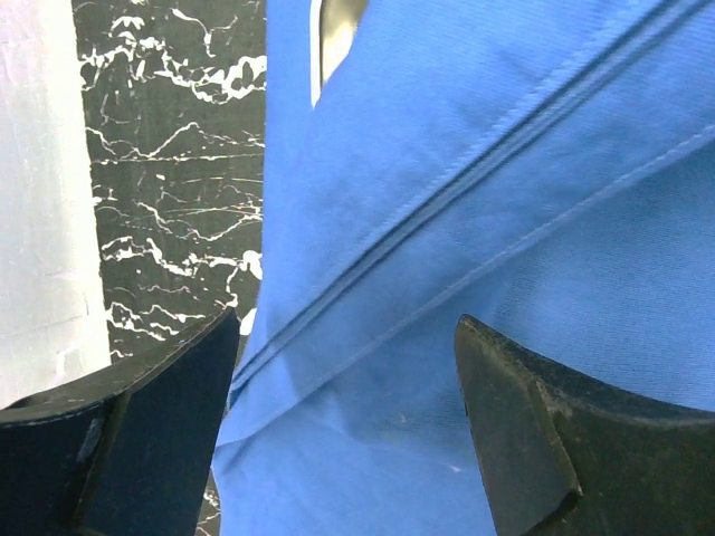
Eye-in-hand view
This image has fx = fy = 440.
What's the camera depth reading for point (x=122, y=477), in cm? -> about 7.5 cm
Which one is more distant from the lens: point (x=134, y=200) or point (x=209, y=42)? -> point (x=134, y=200)
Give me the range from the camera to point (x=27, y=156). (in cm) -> about 35.4 cm
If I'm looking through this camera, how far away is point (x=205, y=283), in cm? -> about 33.9 cm
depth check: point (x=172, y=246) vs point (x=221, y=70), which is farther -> point (x=172, y=246)
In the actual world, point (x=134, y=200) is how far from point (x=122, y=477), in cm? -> about 33.2 cm
